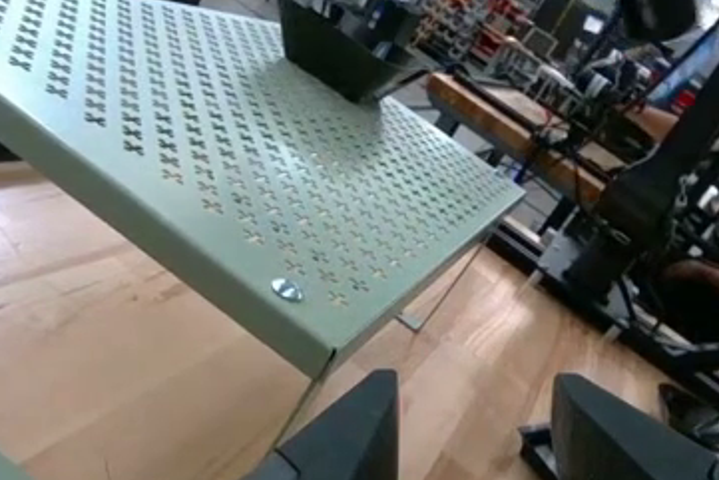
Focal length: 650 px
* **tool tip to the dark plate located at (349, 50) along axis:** 307mm
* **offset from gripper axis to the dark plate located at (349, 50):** left: 58mm; up: 61mm
